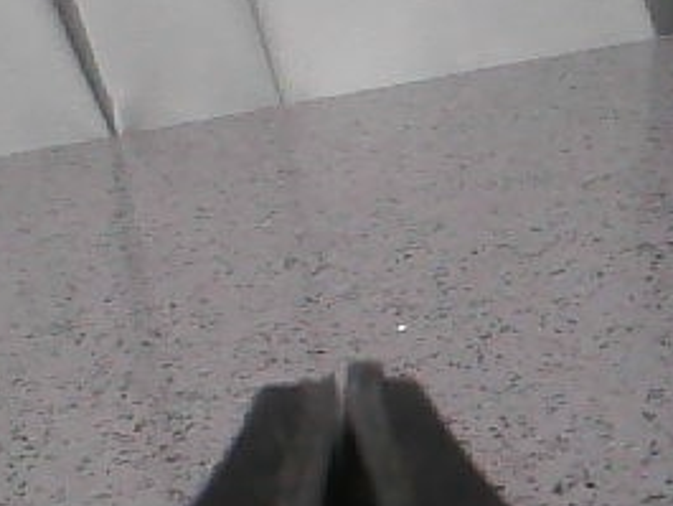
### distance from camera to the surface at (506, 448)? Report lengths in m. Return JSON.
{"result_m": 0.306}

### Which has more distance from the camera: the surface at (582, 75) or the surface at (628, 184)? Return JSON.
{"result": "surface at (582, 75)"}

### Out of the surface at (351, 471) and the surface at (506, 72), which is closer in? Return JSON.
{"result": "surface at (351, 471)"}

